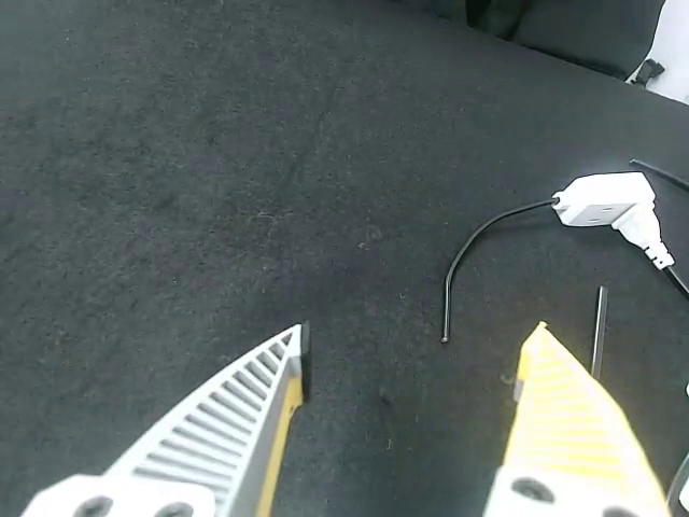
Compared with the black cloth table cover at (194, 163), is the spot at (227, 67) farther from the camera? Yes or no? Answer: Yes.
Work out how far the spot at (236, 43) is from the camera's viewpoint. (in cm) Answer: About 33.4 centimeters.
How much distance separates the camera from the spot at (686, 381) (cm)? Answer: About 25.4 centimeters.
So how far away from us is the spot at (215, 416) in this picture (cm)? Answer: About 9.4 centimeters.
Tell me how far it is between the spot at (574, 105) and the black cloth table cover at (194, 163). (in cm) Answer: About 28.4 centimeters.
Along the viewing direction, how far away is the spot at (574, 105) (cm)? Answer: About 37.1 centimeters.
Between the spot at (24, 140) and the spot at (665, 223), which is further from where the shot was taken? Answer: The spot at (665, 223).
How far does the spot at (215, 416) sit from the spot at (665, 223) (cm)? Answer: About 33.1 centimeters.
